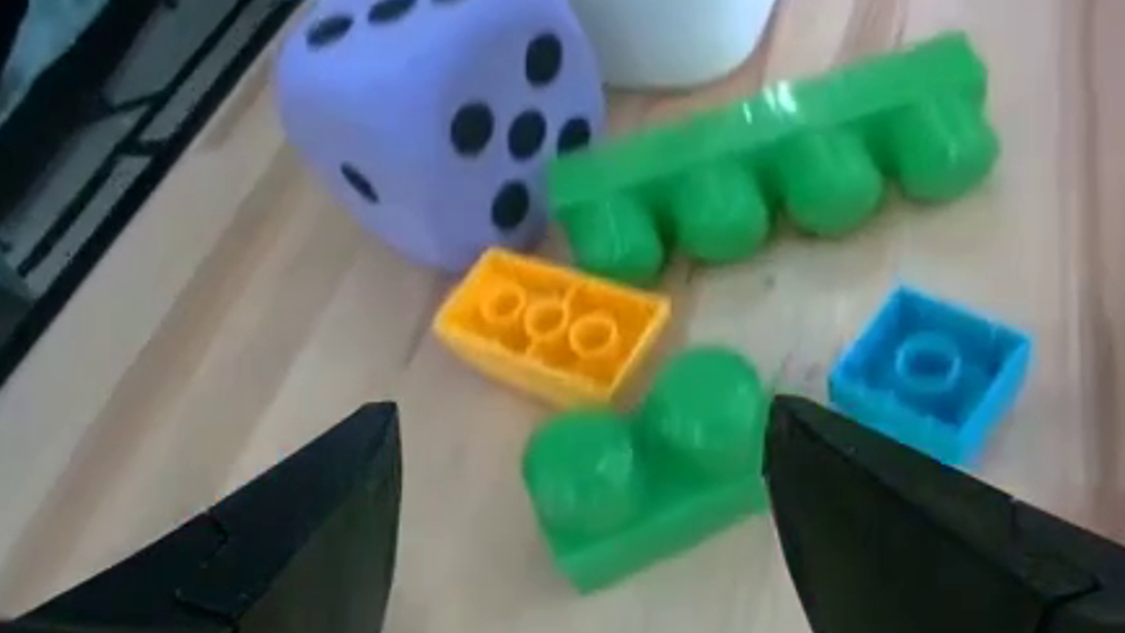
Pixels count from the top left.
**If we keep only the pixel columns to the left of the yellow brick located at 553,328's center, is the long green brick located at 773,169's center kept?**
No.

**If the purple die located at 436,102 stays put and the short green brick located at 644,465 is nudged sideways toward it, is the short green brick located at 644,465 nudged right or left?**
Left.

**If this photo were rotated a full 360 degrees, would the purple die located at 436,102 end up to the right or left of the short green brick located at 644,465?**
Left.

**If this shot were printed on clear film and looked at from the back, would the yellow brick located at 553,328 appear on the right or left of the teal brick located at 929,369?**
Right.

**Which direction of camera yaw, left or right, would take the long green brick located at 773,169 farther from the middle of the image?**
Left.

